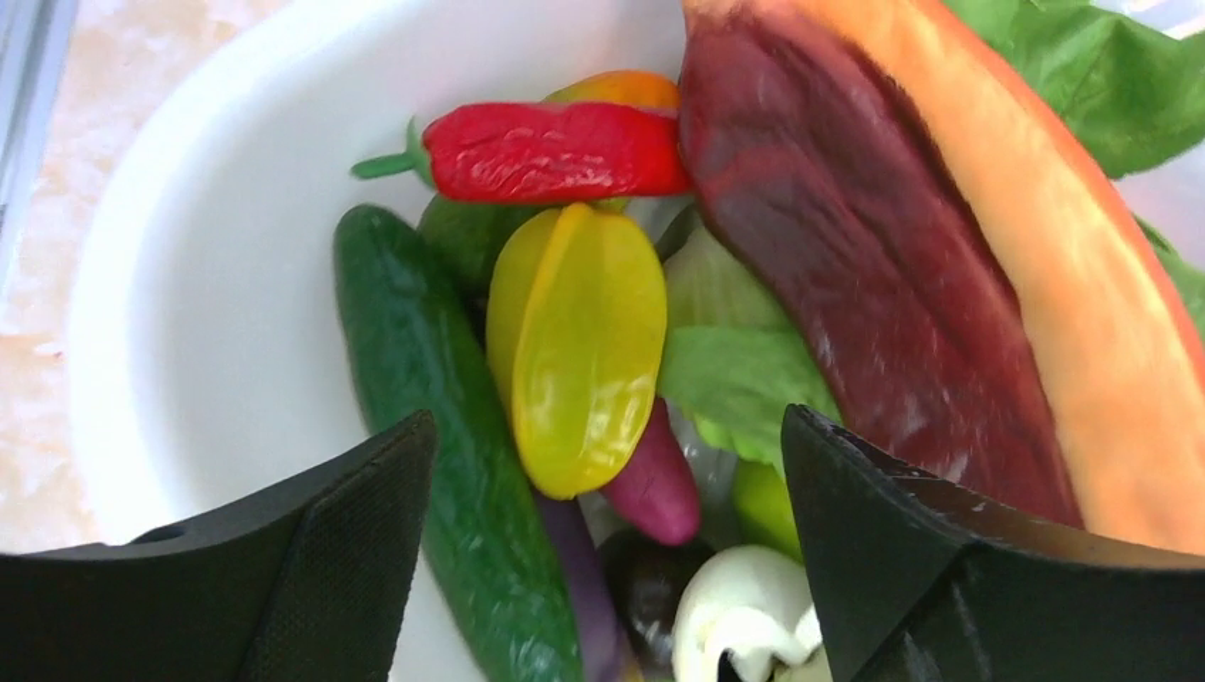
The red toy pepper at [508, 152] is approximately 1.1 inches in width.
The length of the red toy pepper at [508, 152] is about 3.3 inches.
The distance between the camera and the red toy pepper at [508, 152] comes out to 6.9 inches.
